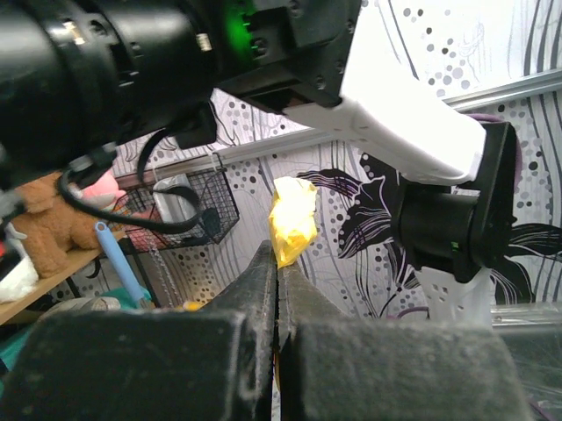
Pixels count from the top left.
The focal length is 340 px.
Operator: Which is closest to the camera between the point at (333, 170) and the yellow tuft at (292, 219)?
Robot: Going with the yellow tuft at (292, 219).
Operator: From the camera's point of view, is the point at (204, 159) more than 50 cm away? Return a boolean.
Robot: true
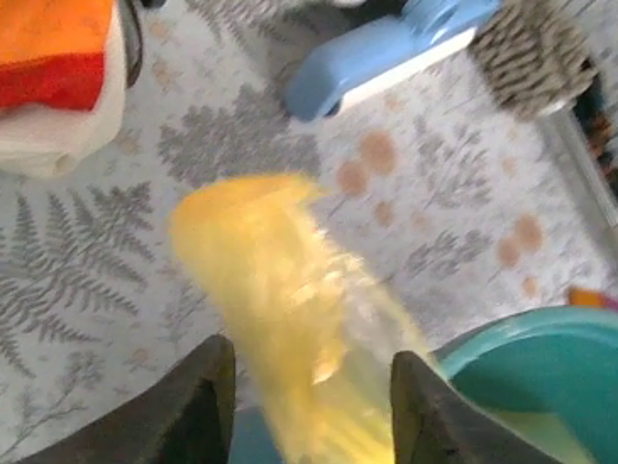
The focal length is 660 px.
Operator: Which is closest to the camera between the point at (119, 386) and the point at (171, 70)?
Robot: Going with the point at (119, 386).
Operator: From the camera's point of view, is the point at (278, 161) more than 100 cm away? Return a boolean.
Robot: false
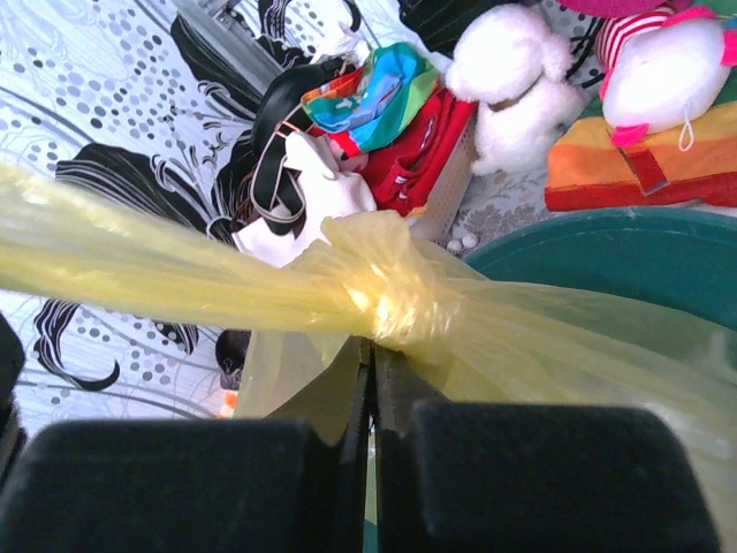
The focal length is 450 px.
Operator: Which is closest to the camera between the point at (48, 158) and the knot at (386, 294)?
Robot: Going with the knot at (386, 294).
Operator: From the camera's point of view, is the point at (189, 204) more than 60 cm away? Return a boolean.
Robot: true
